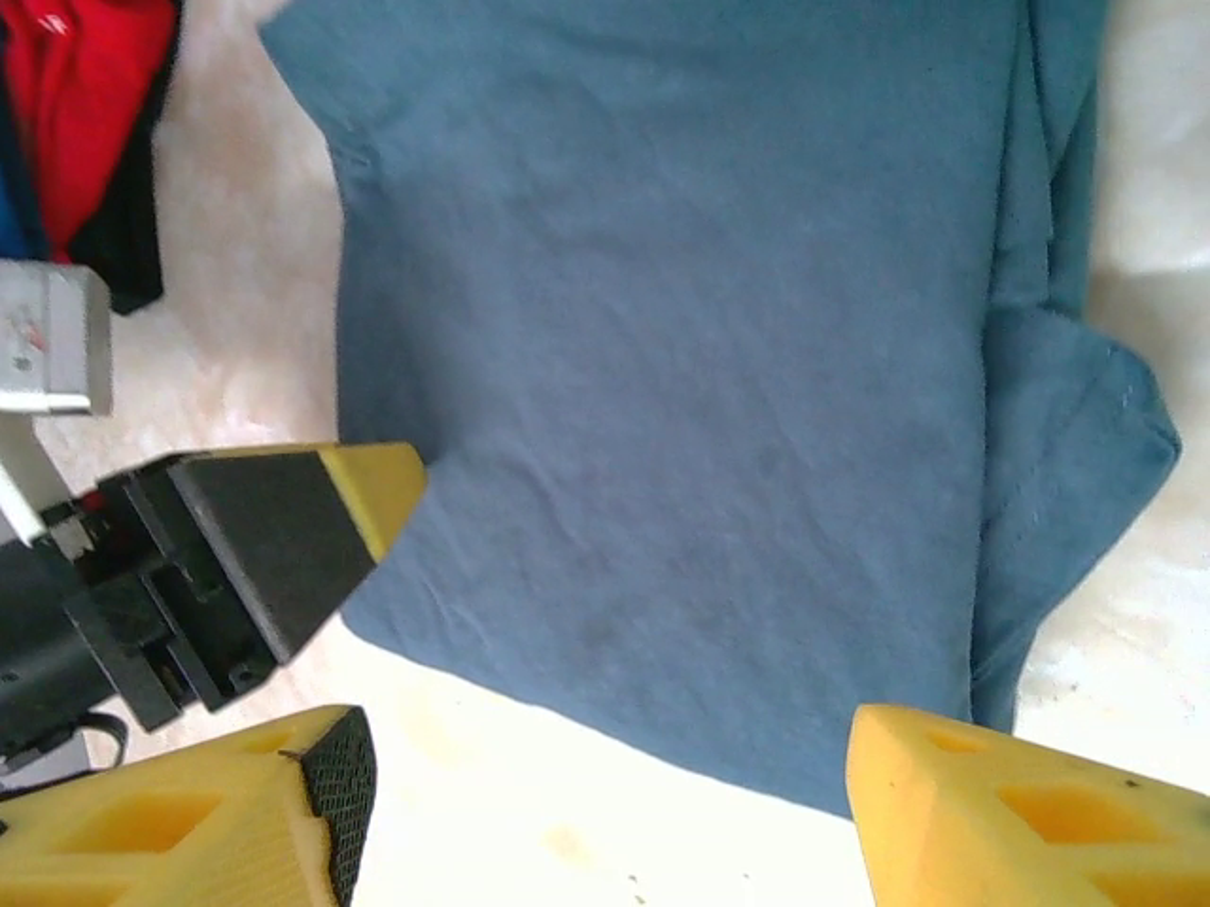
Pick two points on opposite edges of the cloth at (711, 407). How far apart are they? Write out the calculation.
Real size ≈ 24.6 cm
Endpoints: (341, 407), (1163, 407)
Apparent size = 1163 − 341 = 822 px
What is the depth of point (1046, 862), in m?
0.058
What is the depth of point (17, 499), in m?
0.202
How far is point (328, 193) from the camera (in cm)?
29.8
